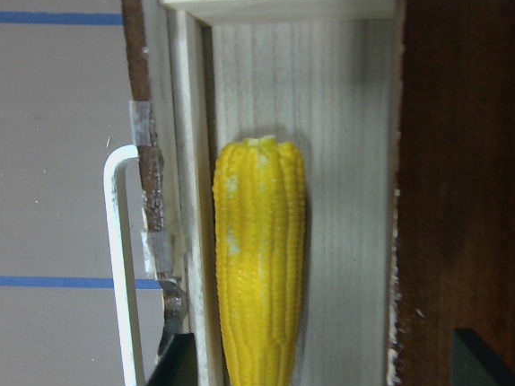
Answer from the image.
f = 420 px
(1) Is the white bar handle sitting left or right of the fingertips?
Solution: left
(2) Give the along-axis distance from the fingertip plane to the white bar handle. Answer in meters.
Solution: 0.081
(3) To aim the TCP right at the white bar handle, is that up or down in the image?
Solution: up
